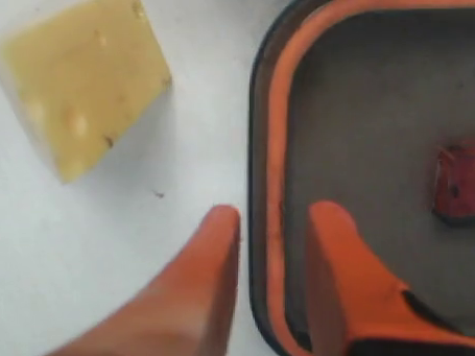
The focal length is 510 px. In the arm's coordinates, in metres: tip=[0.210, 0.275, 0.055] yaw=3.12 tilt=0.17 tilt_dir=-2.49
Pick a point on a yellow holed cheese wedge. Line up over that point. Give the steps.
Yellow holed cheese wedge: at (85, 70)
Where the gripper would land: (253, 160)
Offset right in the picture ≈ -0.046 m
Offset up in the picture ≈ 0.036 m
Picture right, in the arm's axes = (cos(yaw), sin(yaw)) = (cos(3.12), sin(3.12)) = (-1.000, 0.022)
Picture up, in the arm's axes = (-sin(yaw), cos(yaw)) = (-0.022, -1.000)
Move = offset right * picture right + offset up * picture up = -0.046 * (-1.000, 0.022) + 0.036 * (-0.022, -1.000) = (0.045, -0.037) m
Target = tip + move = (0.210, 0.275) + (0.045, -0.037) = (0.255, 0.238) m
Distance to move = sqrt(0.045^2 + (-0.037)^2) = 0.058 m
Lined up before moving (within 0.02 m)? 0.058 >= 0.02, so no
